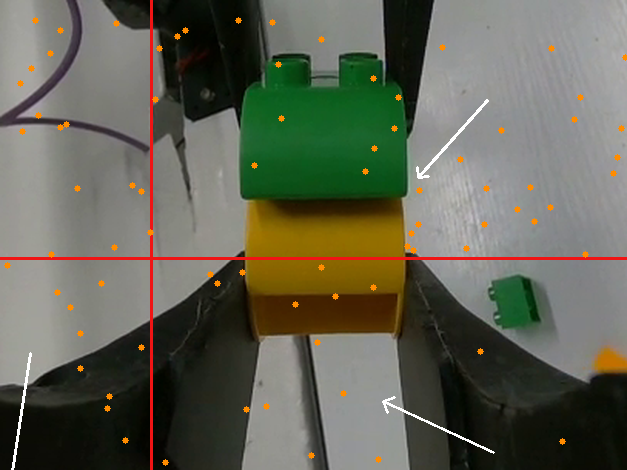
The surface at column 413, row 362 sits 10.5 cm from the camera.
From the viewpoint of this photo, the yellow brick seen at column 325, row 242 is 12.0 cm away.
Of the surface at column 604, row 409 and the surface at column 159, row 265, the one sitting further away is the surface at column 159, row 265.
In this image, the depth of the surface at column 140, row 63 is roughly 64.4 cm.
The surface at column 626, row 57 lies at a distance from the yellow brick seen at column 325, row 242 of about 36.1 cm.
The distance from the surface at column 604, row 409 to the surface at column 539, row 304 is 39.2 cm.
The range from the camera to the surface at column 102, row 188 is 64.7 cm.
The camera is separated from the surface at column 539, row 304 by 40.0 cm.
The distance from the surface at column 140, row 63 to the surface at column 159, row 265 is 22.1 cm.
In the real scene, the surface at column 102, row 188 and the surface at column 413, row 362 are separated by 59.6 cm, point to point.
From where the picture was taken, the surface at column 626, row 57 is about 38.8 cm away.
